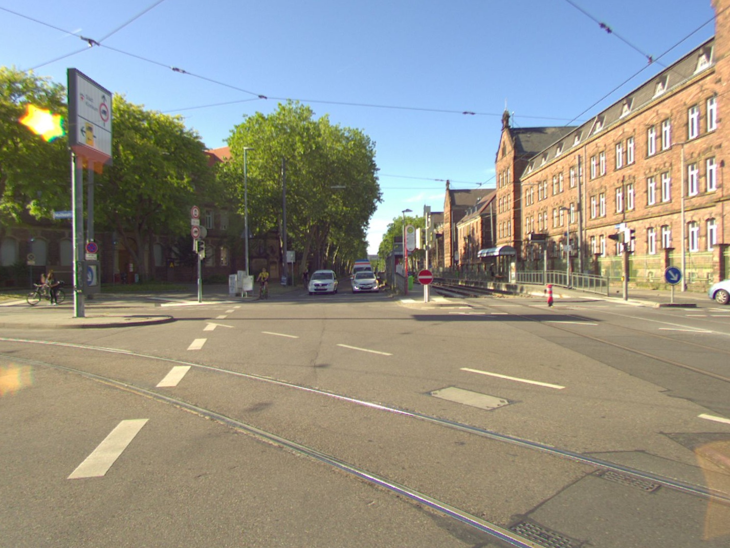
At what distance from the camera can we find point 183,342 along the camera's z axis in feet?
36.3

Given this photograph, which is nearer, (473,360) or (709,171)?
(473,360)

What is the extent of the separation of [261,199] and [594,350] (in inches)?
1416

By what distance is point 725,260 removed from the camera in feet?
93.9

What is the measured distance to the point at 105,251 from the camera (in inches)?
2117

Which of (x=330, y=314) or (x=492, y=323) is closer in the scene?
(x=492, y=323)

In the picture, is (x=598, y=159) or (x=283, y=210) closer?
(x=283, y=210)

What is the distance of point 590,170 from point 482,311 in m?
38.7

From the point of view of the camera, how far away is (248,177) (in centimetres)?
4484

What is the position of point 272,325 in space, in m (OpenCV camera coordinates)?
(-2.66, 1.44, 14.50)

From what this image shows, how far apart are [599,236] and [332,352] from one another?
47000 mm

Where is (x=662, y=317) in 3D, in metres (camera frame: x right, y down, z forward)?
(9.21, 1.31, 16.59)

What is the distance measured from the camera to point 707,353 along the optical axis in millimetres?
9505

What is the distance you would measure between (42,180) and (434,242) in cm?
2171

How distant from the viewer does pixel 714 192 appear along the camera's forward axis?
1352 inches

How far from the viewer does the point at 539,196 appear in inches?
2643

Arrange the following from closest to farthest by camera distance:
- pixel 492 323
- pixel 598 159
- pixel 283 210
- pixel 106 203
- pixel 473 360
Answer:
pixel 473 360
pixel 492 323
pixel 106 203
pixel 283 210
pixel 598 159

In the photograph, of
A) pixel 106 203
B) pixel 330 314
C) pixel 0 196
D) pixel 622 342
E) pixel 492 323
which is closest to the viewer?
pixel 622 342

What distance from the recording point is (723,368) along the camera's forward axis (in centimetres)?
787

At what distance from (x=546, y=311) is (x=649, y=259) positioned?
20762mm

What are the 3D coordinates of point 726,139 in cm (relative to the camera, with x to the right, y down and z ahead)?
(2080, -759, 3100)

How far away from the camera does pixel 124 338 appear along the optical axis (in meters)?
11.8

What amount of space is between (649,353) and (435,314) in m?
9.17
